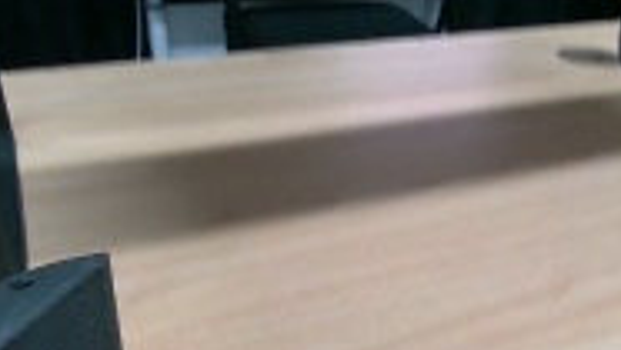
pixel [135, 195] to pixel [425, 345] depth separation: 11.0 centimetres
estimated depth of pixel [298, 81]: 50.3 centimetres
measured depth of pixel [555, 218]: 31.7 centimetres
